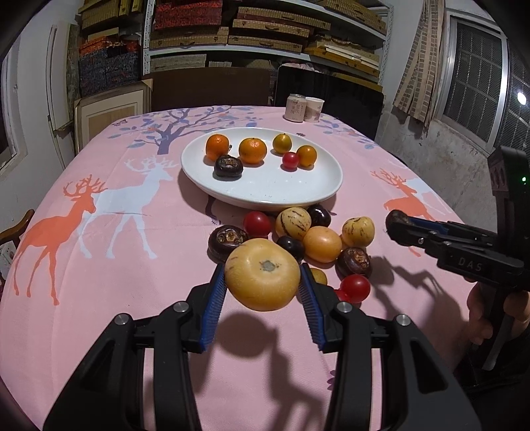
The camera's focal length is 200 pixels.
Compared with the yellow fruit @ 262,274, does the dark fruit @ 227,237 need the focus ring turned more toward minimum focus? -> no
A helper must lay a rope straight from the camera to one object. Which requires the longest rope, the dark fruit @ 227,237 or the yellow fruit @ 262,274? -> the dark fruit
